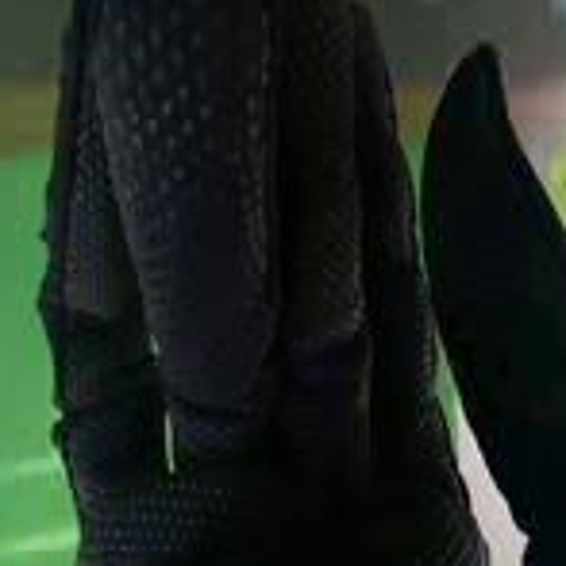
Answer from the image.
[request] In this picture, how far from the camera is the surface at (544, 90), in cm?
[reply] The depth is 32.6 cm.
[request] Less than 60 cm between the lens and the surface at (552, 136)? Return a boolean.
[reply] True
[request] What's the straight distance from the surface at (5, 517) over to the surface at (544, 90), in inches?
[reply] The distance is about 49.2 in.
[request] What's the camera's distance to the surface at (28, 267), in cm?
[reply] About 108.1 cm.
